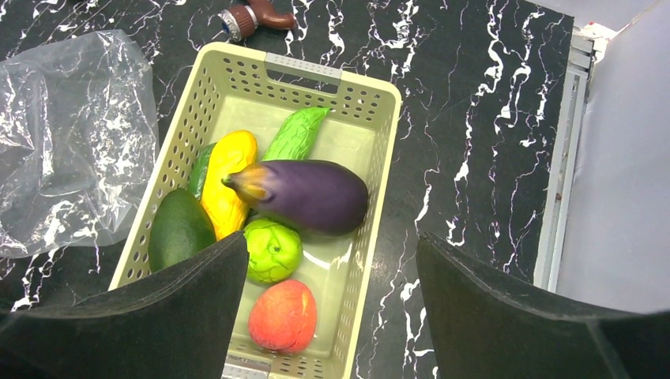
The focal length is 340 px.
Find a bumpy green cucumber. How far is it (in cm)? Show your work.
Pixel: (291, 144)
Edges: (281, 126), (313, 144)
Span in the image = √((313 − 281)² + (144 − 126)²) = 37 px
Real span ≈ 4.0 cm
Distance = focal length × real span ÷ span in the image = 340 × 4.0 ÷ 37 = 36.8 cm
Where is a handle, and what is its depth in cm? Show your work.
Pixel: (287, 65)
Edges: (265, 59), (341, 78)
Span in the image = √((341 − 265)² + (78 − 59)²) = 78 px
Real span ≈ 7.9 cm
Distance = focal length × real span ÷ span in the image = 340 × 7.9 ÷ 78 = 34.4 cm
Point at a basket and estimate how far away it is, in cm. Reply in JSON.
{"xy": [233, 98], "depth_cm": 41.6}
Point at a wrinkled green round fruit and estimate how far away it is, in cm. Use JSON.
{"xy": [272, 240], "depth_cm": 31.6}
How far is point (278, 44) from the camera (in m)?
0.449
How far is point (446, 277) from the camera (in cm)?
10.8
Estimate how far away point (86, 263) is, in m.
0.359
